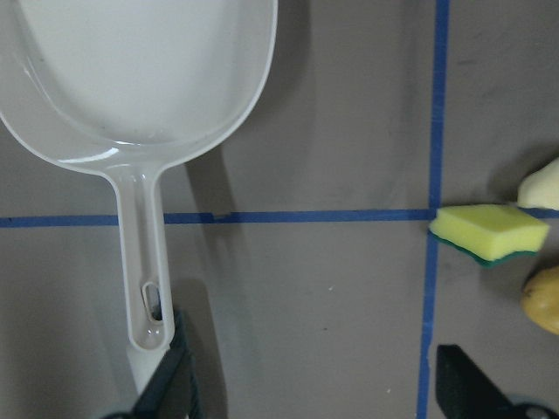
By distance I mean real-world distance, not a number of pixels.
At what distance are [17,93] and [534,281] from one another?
1.414 feet

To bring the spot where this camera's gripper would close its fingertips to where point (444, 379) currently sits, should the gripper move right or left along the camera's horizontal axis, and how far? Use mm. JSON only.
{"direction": "right", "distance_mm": 44}

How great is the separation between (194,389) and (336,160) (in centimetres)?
27.0

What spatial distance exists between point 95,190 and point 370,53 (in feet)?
0.862

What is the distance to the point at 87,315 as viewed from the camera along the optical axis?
1.307ft

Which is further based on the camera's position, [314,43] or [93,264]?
[93,264]

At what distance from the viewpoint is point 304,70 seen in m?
0.323

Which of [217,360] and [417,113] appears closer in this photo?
[417,113]

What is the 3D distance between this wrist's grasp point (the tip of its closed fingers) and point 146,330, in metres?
0.166

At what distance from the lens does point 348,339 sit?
0.381 m

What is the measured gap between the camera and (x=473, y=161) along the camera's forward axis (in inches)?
13.00

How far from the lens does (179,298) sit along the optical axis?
1.261 ft

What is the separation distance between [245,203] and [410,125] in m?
0.152

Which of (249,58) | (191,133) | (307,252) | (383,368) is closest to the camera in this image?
(249,58)

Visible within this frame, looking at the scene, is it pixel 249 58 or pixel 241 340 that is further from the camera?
pixel 241 340

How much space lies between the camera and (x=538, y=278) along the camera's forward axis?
33.0 centimetres

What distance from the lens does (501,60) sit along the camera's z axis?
1.012 feet

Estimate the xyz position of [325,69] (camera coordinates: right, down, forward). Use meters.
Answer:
(0.035, -0.112, 0.321)

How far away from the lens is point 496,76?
312 millimetres

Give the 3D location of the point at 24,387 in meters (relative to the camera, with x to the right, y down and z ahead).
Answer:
(-0.273, 0.188, 0.429)

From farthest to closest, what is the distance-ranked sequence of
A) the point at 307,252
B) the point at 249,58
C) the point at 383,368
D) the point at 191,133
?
1. the point at 383,368
2. the point at 307,252
3. the point at 191,133
4. the point at 249,58

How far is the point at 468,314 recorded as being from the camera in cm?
36.5

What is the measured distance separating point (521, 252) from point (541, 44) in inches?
6.21

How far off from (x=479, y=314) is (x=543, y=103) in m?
0.186

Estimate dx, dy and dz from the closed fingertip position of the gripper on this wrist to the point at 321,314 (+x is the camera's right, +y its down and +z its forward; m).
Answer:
(0.026, 0.039, 0.216)

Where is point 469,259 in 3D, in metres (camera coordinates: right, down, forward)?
(0.164, 0.043, 0.352)

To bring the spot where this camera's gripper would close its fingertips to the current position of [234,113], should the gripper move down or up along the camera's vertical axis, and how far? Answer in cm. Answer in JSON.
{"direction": "up", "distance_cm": 13.2}
